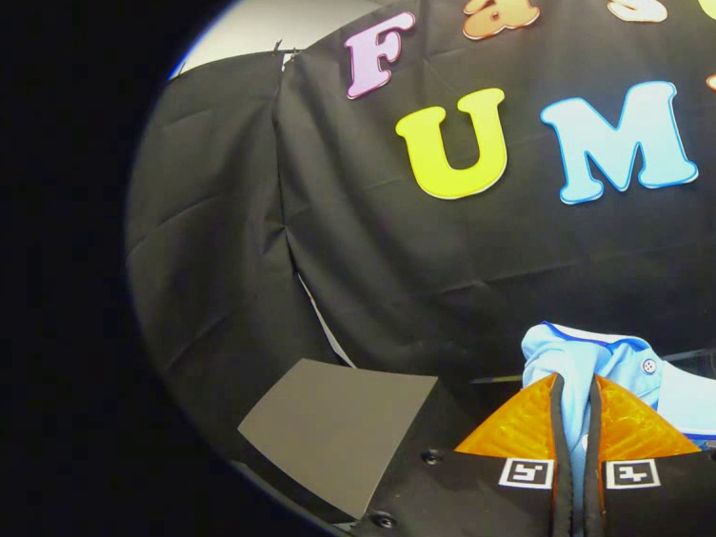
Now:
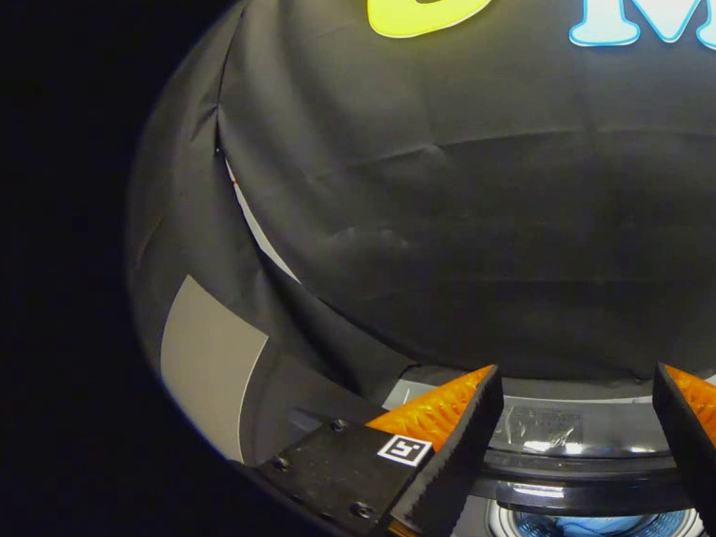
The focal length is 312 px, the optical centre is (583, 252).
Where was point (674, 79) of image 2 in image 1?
[631, 217]
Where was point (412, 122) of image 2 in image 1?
[464, 264]
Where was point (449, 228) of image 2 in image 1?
[499, 337]
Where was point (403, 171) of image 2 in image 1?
[460, 299]
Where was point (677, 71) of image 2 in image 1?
[632, 209]
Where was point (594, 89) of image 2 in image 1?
[582, 233]
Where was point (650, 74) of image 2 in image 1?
[616, 216]
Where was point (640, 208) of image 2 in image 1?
[630, 306]
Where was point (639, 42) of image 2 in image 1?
[604, 195]
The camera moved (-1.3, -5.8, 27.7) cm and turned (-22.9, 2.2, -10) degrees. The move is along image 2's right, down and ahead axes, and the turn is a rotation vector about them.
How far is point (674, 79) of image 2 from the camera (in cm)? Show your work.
Same point in image 1: (631, 217)
Lens distortion: too large to triangulate
Estimated depth ≈ 42.5 cm
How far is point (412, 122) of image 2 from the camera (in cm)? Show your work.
Same point in image 1: (464, 264)
Lens distortion: too large to triangulate
Estimated depth ≈ 48.6 cm
